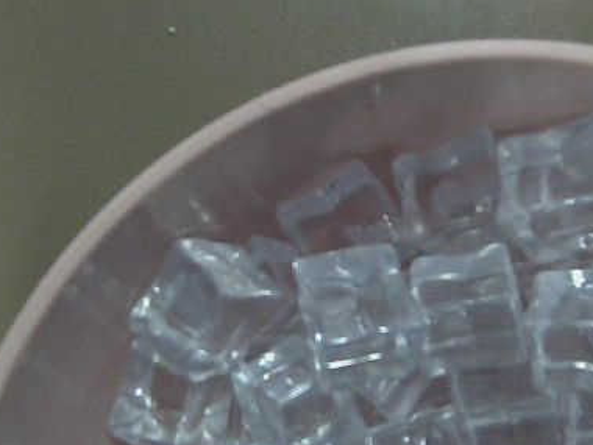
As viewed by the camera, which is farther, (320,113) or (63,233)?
(63,233)

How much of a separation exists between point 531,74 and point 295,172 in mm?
53

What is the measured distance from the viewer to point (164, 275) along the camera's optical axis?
0.514 feet

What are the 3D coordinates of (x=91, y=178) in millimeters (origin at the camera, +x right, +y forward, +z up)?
(-63, 225, 13)

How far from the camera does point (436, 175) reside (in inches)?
6.39

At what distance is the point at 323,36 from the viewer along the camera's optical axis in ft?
0.751

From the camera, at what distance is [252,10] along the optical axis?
0.754 ft

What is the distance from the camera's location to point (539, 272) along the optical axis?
158 mm

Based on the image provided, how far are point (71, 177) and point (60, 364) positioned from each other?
96mm

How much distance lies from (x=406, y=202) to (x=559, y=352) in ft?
0.157

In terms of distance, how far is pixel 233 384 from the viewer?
0.163 meters

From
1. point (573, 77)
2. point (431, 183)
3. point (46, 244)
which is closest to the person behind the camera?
point (573, 77)

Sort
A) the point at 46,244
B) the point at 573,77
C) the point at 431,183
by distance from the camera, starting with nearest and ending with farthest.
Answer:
the point at 573,77
the point at 431,183
the point at 46,244

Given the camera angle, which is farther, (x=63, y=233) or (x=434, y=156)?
(x=63, y=233)

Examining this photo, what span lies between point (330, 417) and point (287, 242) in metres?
0.041

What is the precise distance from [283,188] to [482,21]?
0.361ft

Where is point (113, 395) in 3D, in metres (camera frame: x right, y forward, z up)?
(-0.042, 0.166, -0.040)

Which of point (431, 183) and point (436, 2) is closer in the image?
point (431, 183)

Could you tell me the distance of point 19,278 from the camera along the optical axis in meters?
0.222

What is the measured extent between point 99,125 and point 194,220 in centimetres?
8.9

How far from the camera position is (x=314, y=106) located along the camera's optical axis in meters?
0.144

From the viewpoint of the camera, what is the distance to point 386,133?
0.159 m

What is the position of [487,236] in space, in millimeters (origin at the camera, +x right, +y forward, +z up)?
(43, 161, -3)
